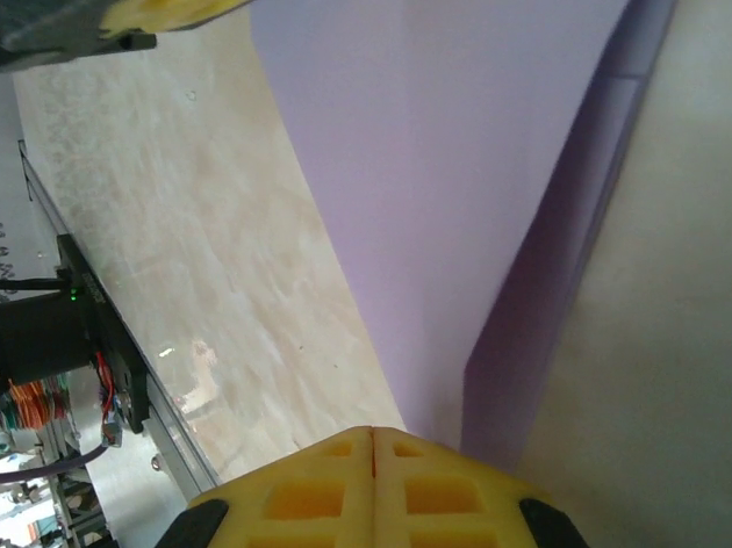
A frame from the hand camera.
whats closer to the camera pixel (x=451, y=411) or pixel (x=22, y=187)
pixel (x=451, y=411)
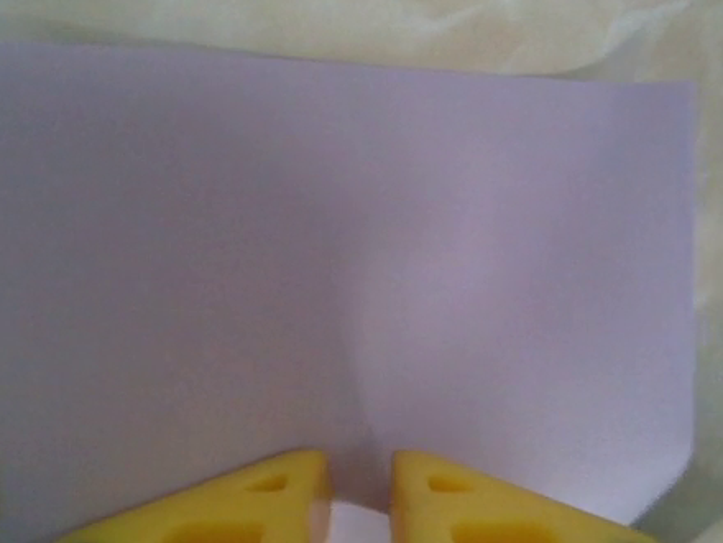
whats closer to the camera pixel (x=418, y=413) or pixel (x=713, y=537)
pixel (x=418, y=413)
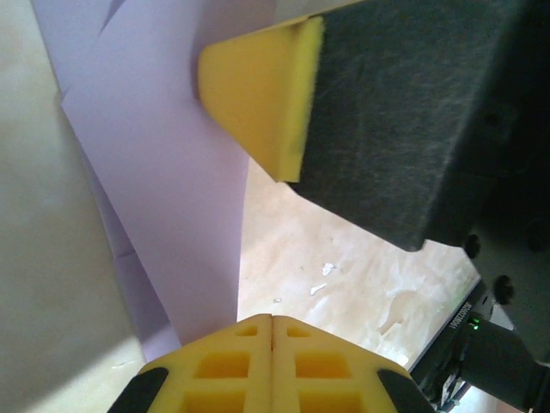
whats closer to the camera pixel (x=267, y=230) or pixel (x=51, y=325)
pixel (x=51, y=325)
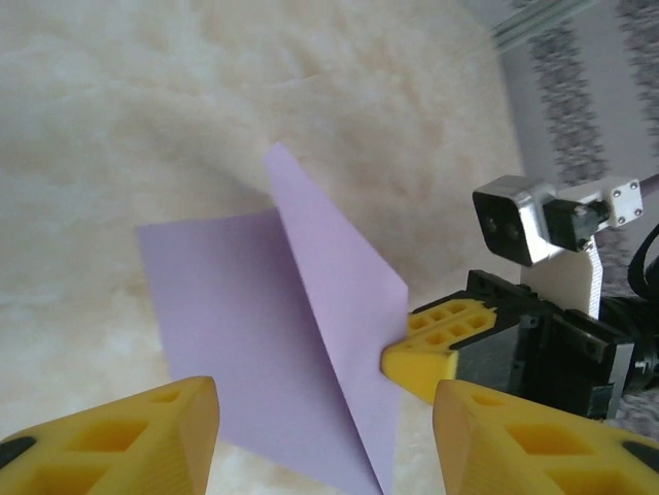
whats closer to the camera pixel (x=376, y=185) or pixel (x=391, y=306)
pixel (x=391, y=306)
